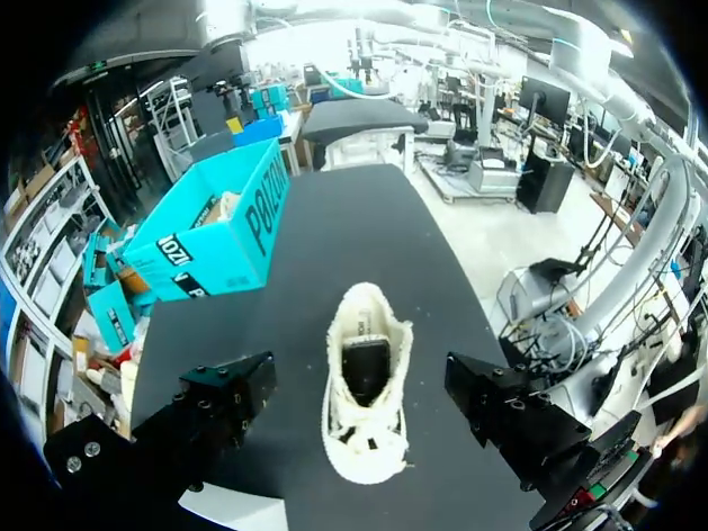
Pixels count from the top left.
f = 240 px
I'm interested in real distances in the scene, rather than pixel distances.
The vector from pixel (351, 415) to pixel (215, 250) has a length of 306 mm.
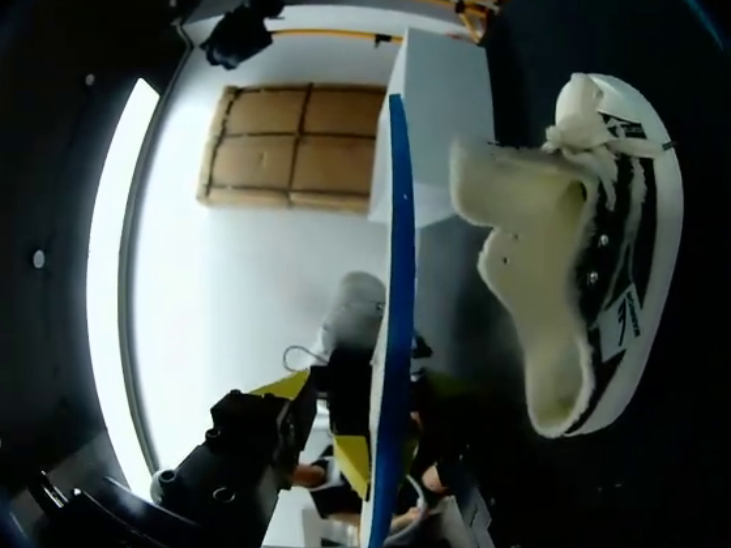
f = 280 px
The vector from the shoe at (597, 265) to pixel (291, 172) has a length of 1501 mm.
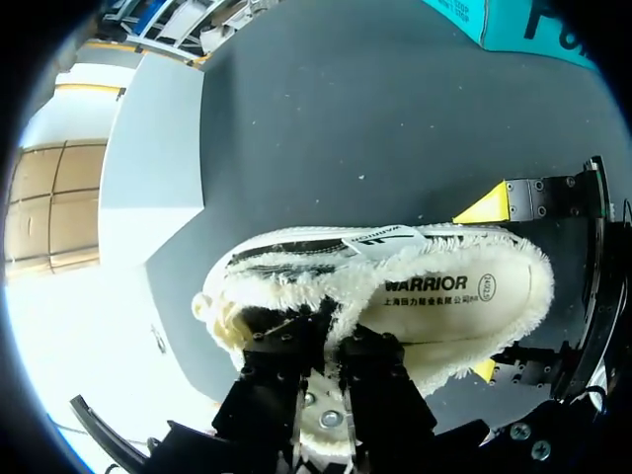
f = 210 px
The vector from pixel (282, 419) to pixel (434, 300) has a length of 105 mm.
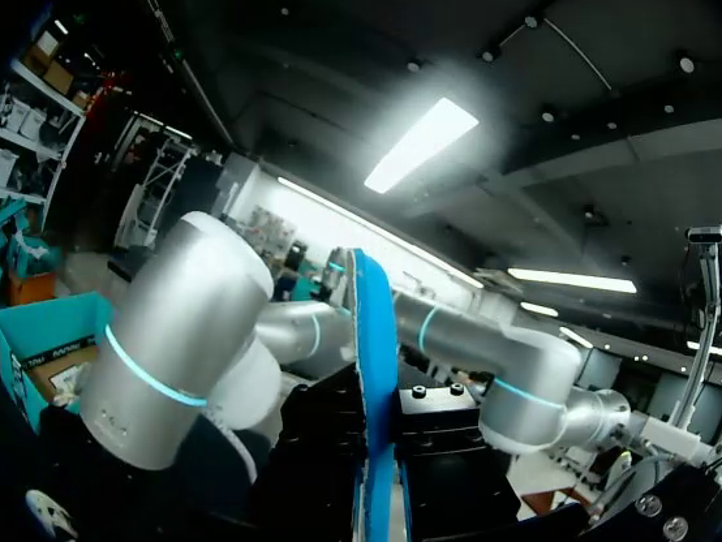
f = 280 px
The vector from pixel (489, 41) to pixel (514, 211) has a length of 2233 mm.
